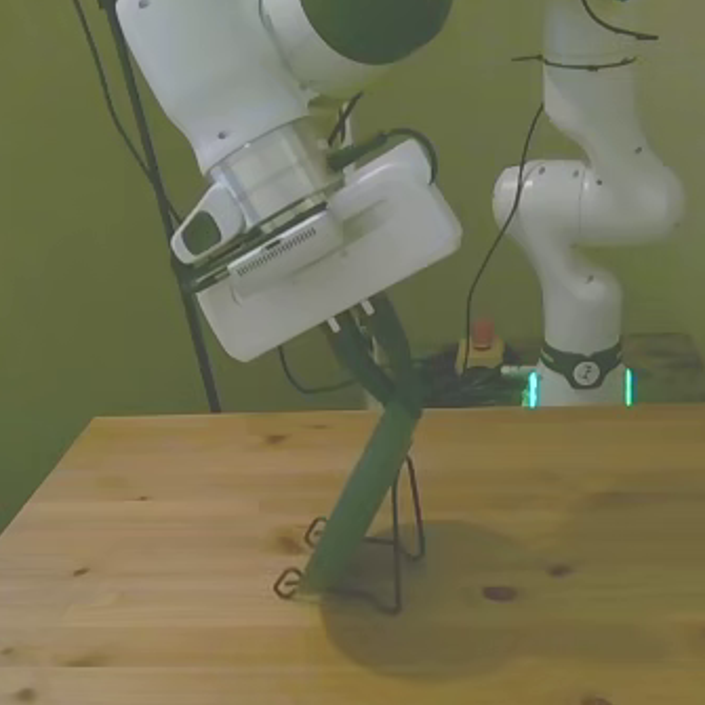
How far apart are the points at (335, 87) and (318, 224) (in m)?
0.100
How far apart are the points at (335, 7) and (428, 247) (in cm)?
15.5
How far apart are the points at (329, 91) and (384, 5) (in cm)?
9.5
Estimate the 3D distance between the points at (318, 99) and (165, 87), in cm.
11.4
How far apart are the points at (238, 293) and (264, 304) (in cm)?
2.1
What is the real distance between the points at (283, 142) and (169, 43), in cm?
8.7
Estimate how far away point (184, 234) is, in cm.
57.5
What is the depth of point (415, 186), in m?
0.552
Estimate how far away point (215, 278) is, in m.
0.597
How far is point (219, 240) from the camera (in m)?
0.571
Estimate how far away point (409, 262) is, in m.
0.575
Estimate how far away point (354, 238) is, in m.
0.573
